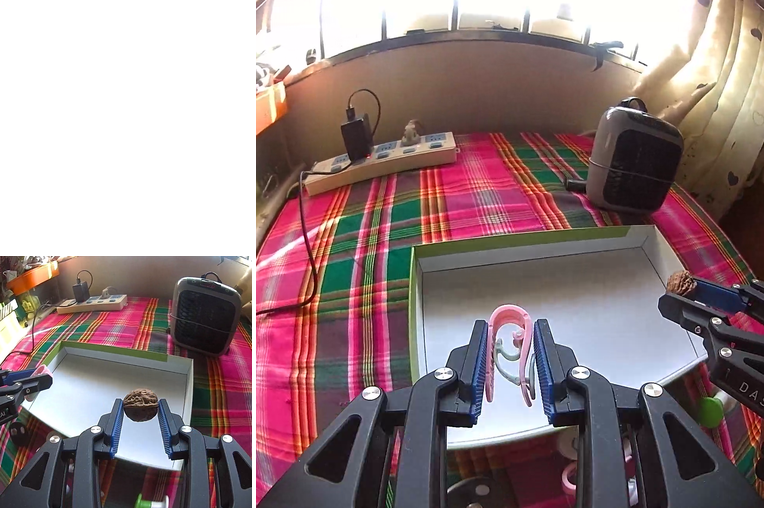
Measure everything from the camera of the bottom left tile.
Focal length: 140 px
Input: How far should the jaws open to grab the brown walnut near column 140, row 407 in mm? Roughly is fine.
Output: roughly 28 millimetres
Input: Depth of the grey fan heater near column 205, row 314 from the viewer in mm? Roughly is fine.
Output: roughly 185 millimetres
Input: I'd like the distance from the camera to the pink clip near column 42, row 370. (in mm) Roughly is fine.
Output: roughly 144 millimetres
Input: How far into the scene is the brown walnut near column 140, row 407, counting from the camera in mm? Roughly is fine.
Output: roughly 106 millimetres
Input: Estimate the true distance between the pink clip near column 42, row 370 and the grey fan heater near column 205, row 314. (in mm) Roughly is fine.
Output: roughly 244 millimetres
